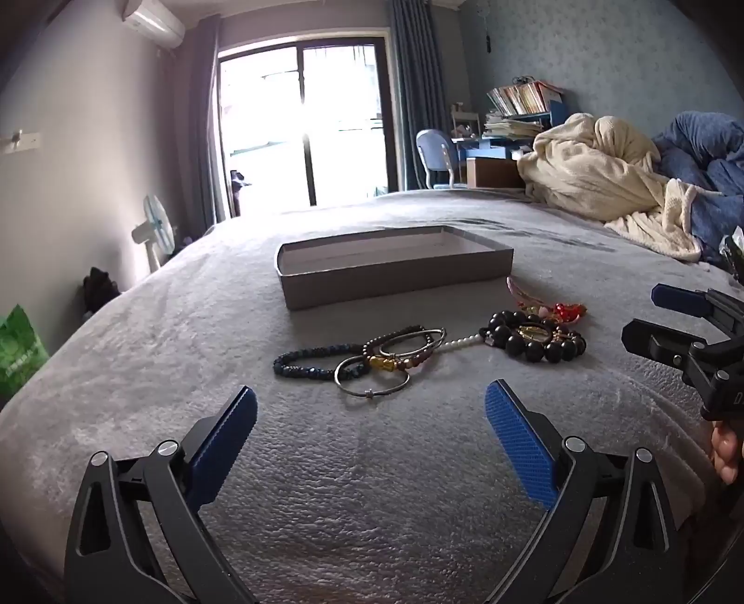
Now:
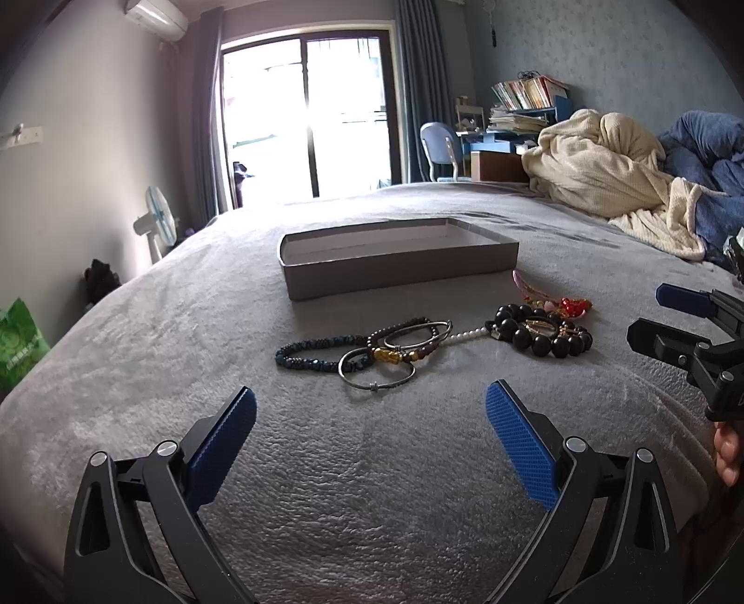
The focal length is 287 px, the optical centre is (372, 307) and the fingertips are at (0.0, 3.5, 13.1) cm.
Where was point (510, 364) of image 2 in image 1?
[503, 370]
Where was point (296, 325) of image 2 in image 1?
[293, 334]
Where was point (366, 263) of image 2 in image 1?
[362, 272]
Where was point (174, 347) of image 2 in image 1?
[173, 356]
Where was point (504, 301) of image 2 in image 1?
[498, 308]
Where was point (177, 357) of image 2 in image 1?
[177, 365]
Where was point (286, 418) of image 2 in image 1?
[284, 424]
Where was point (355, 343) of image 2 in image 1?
[350, 351]
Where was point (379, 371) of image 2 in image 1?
[374, 379]
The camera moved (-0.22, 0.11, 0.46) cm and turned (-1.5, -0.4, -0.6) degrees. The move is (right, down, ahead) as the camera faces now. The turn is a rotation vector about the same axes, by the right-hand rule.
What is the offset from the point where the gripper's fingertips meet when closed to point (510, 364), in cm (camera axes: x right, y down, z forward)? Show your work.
In image 1: (503, 370)
Lens distortion: too large to triangulate
Depth by eye ≈ 16.4 cm
Right of the camera ≈ 8.7 cm
Down from the camera ≈ 3.6 cm
Offset = (right, down, depth) − fingertips = (8.7, 3.6, 16.4) − (0.0, 3.5, 13.1) = (8.7, 0.1, 3.3) cm
If I closed now, would that point be between the fingertips? no
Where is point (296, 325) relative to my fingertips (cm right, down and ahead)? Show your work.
In image 1: (293, 334)
Lens distortion: small
With the camera's turn undone = (293, 334) rotated by (1.5, 0.4, 0.6) degrees = (295, 326)
Parallax in x = 295 − 296 = -1 px, too small to triangulate
Depth by eye ≈ 23.9 cm
Right of the camera = (x − centre x) × depth / focal length = (296 − 372) × 23.9 / 287 = -6.3 cm
Down from the camera = (y − centre y) × depth / focal length = (325 − 307) × 23.9 / 287 = 1.5 cm
Offset = (right, down, depth) − fingertips = (-6.3, 1.5, 23.9) − (0.0, 3.5, 13.1) = (-6.3, -2.0, 10.8) cm
If I closed now, would that point be between the fingertips? no
